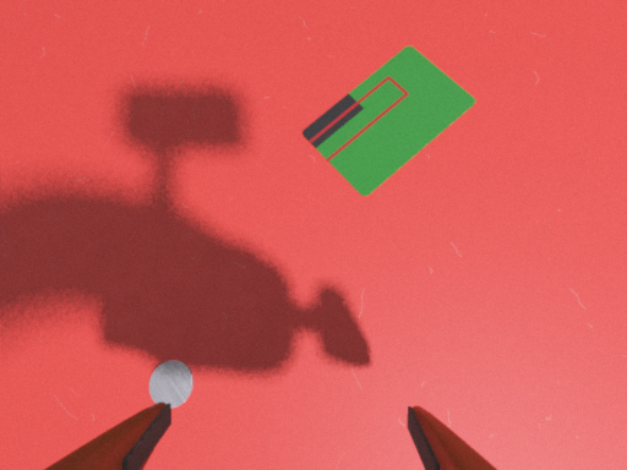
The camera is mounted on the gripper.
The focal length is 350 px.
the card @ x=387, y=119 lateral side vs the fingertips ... Right.
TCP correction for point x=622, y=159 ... Right 0.170 m, up 0.104 m.
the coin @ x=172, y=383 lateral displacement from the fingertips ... Left 0.061 m.
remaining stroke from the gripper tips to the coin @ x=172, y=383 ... 0.039 m.
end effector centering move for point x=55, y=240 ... Left 0.137 m, up 0.061 m.
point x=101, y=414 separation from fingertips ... 0.106 m.
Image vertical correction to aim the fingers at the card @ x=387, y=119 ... Up.
